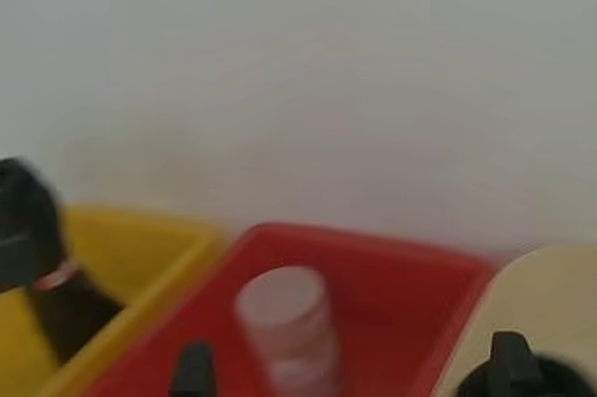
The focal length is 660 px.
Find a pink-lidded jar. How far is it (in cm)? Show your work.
Location: (284, 309)
Edge pixels: (258, 357), (332, 325)
Apparent span = √((332 − 258)² + (357 − 325)²) = 81 px
Real span ≈ 4.5 cm
Depth = focal length × real span / apparent span = 660 × 4.5 / 81 = 36.7 cm
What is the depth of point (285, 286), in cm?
37.7
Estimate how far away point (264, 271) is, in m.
0.461
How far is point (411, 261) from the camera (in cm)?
40.0
